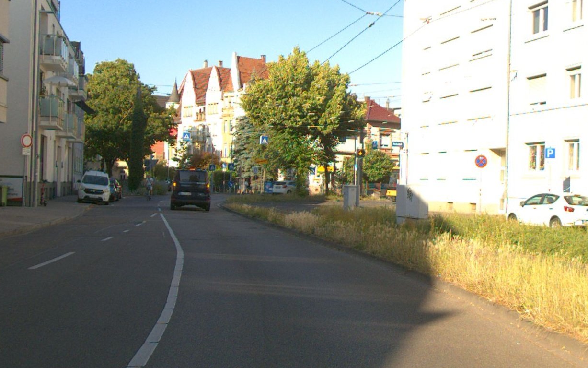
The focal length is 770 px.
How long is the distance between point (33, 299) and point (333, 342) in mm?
4851

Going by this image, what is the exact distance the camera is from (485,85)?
129 ft

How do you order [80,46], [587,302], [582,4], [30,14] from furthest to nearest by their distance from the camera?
[80,46] → [30,14] → [582,4] → [587,302]

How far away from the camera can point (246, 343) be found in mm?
7402

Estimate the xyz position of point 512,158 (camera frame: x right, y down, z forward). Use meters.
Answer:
(10.48, -1.18, 36.65)

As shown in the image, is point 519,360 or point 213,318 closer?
point 519,360

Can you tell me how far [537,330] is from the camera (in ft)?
25.5

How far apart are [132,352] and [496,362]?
3.22 m

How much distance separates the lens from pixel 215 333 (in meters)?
7.90

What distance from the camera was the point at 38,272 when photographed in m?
13.5

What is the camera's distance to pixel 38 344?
7.49 meters

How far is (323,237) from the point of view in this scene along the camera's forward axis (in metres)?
20.0

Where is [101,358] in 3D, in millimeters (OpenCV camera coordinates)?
(-1672, 1449, 6885)

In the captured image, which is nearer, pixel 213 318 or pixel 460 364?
pixel 460 364

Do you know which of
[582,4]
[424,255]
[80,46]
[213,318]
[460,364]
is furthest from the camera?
[80,46]

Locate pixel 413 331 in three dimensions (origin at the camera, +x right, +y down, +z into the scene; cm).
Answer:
(122, 144, 789)

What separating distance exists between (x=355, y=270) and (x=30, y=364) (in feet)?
24.2

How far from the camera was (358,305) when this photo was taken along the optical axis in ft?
31.5

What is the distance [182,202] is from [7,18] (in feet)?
38.7

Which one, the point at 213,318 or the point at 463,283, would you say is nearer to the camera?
the point at 213,318

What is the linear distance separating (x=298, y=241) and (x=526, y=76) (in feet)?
65.0

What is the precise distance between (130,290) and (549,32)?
2771 centimetres

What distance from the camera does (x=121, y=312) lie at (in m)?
9.27
